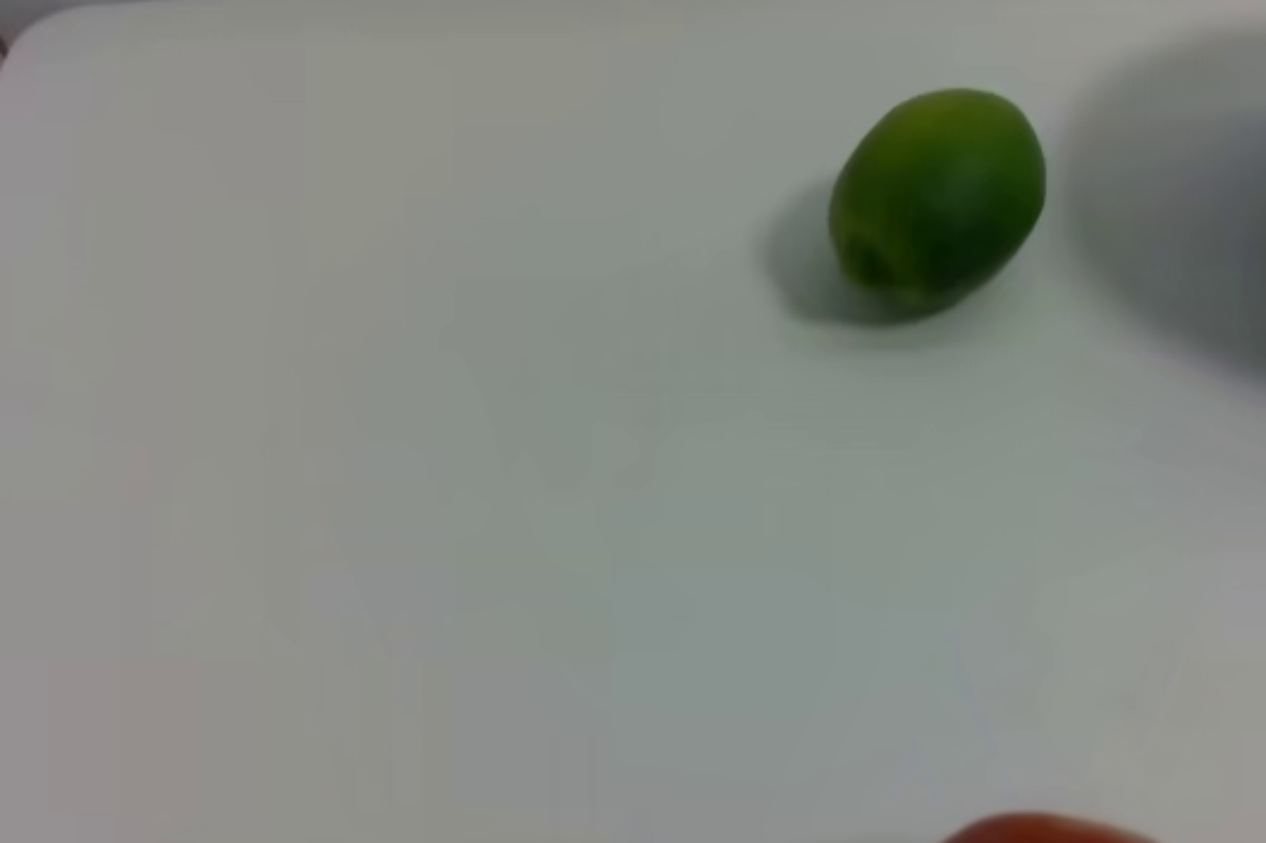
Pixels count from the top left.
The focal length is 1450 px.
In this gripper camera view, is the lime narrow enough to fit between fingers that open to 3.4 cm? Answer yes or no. no
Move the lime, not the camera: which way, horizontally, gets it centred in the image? left
